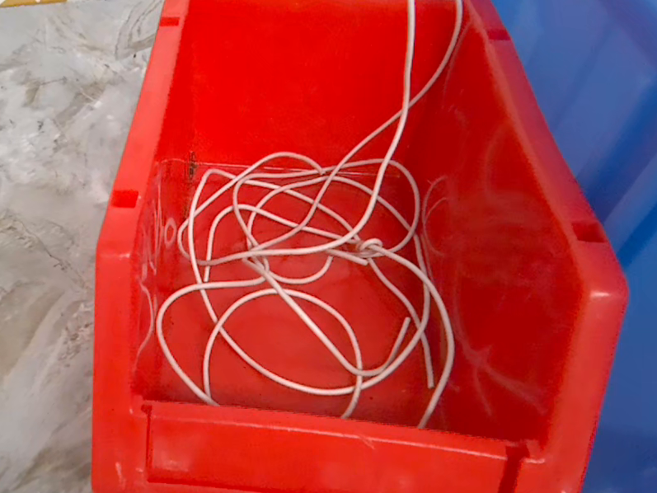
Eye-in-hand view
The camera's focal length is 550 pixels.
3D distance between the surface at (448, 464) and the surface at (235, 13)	17 centimetres
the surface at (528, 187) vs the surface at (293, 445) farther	the surface at (528, 187)
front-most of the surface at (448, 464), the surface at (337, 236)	the surface at (448, 464)
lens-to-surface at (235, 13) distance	22 centimetres
